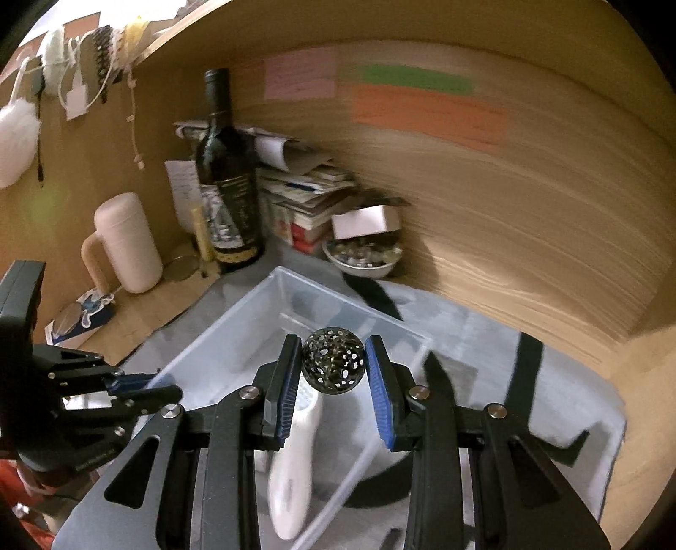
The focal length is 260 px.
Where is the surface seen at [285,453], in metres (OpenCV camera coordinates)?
(-0.035, 0.131, 0.166)

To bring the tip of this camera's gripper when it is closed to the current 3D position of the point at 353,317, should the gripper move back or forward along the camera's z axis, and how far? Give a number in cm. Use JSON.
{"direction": "forward", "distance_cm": 10.4}

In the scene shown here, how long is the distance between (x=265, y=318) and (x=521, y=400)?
0.302 meters

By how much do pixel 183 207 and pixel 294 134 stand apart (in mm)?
228

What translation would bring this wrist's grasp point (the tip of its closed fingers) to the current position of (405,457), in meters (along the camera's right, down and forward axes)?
(0.065, 0.119, 0.057)

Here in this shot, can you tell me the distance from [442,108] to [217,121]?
263mm

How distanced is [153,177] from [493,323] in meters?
0.557

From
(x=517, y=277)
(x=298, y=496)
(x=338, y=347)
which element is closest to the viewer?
(x=338, y=347)

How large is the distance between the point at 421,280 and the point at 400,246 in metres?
0.085

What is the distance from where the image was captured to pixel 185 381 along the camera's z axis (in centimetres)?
18.6

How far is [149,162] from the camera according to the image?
0.315 m

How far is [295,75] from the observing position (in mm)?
317

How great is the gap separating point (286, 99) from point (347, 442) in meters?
0.477

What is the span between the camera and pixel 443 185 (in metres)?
0.301

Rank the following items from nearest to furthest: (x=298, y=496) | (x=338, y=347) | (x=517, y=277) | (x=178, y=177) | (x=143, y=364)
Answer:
(x=338, y=347) → (x=298, y=496) → (x=143, y=364) → (x=517, y=277) → (x=178, y=177)

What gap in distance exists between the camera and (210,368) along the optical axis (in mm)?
211

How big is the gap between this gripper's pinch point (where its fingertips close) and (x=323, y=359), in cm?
2.0

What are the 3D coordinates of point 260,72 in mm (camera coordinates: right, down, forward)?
(-125, -369, 340)

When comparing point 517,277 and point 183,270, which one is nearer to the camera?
point 517,277

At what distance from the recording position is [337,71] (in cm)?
28.2

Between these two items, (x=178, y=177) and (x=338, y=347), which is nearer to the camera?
(x=338, y=347)

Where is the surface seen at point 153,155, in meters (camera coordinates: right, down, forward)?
(-0.288, -0.204, 0.314)

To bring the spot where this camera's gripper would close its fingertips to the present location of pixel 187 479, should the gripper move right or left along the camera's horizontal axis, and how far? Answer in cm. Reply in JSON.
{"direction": "left", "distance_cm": 4.0}

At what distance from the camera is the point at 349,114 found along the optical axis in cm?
31.7

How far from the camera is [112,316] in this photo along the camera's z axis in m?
0.301

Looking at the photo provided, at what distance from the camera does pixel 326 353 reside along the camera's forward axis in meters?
0.111

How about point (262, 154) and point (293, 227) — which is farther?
point (293, 227)
